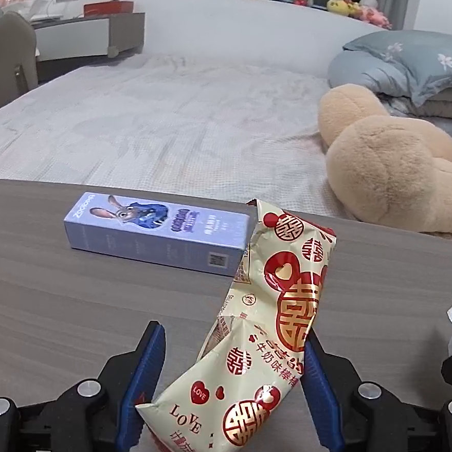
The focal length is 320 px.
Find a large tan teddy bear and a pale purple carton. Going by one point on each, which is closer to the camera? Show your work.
Large tan teddy bear: at (425, 192), depth: about 39.0 cm
Pale purple carton: at (167, 233), depth: about 23.5 cm
Compare the depths: 23.5 < 39.0
Closer to the camera: pale purple carton
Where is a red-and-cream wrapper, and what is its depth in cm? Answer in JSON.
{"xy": [248, 366], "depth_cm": 9.7}
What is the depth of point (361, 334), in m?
0.220
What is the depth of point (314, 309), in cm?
11.3
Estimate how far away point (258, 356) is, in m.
0.101
